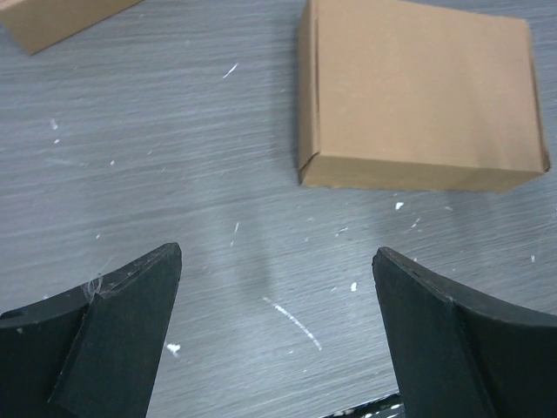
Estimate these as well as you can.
Operator: If I'm looking through this camera, how far away is pixel (503, 314)? In mm, please. Roughly is fine. Spell it out.
Robot: Seventy-four millimetres
Operator: Depth of pixel (294, 163) from the viewer? In mm, please. Roughly is fine. Spell it out.
Robot: Three hundred seventy-one millimetres
Operator: At what distance from the camera does pixel (311, 259) appear? In mm, please. Roughly is fine. Spell it out.
Robot: Three hundred fifty-six millimetres
Operator: What's the camera depth reading for pixel (482, 335)? In mm, please. Roughly is fine. Spell it out.
Robot: Seventy millimetres
Operator: please estimate depth for pixel (473, 296)
In mm, please. Roughly is fine. Spell it out.
Robot: Ninety millimetres
Operator: Estimate the distance that separates pixel (311, 259) and pixel (294, 163). In mm, please. Roughly is fine. Spell it out.
Robot: One hundred five millimetres
